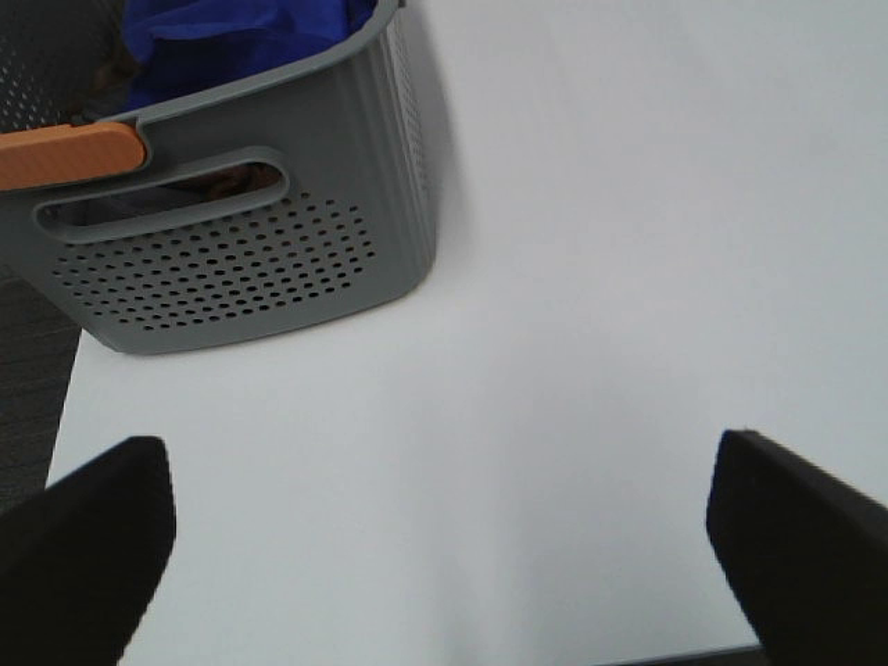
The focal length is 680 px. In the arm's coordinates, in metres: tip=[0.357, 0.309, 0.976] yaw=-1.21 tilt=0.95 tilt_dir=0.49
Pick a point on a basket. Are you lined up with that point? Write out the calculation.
Basket: pixel (235, 264)
Spot straight below the gripper: (516, 651)
Error right in the picture: about -0.139 m
Error up in the picture: about 0.182 m
Picture right, in the arm's axes = (cos(yaw), sin(yaw)) = (cos(-1.21), sin(-1.21)) = (0.353, -0.936)
Picture up, in the arm's axes = (-sin(yaw), cos(yaw)) = (0.936, 0.353)
Move = error right * picture right + error up * picture up = -0.139 * (0.353, -0.936) + 0.182 * (0.936, 0.353) = (0.121, 0.194) m
Goal = tip + move = (0.357, 0.309) + (0.121, 0.194) = (0.478, 0.503) m
Distance to move = sqrt(0.121^2 + 0.194^2) = 0.229 m
Lined up (within 0.02 m)? 0.229 >= 0.02, so no
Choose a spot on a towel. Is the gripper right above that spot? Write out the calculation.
Towel: pixel (249, 35)
Spot straight below the gripper: (516, 651)
Error right in the picture: about -0.163 m
Error up in the picture: about 0.380 m
Picture right, in the arm's axes = (cos(yaw), sin(yaw)) = (cos(-1.21), sin(-1.21)) = (0.353, -0.936)
Picture up, in the arm's axes = (-sin(yaw), cos(yaw)) = (0.936, 0.353)
Move = error right * picture right + error up * picture up = -0.163 * (0.353, -0.936) + 0.380 * (0.936, 0.353) = (0.298, 0.287) m
Goal = tip + move = (0.357, 0.309) + (0.298, 0.287) = (0.655, 0.596) m
Distance to move = sqrt(0.298^2 + 0.287^2) = 0.414 m
Lined up (within 0.02 m)? 0.414 >= 0.02, so no
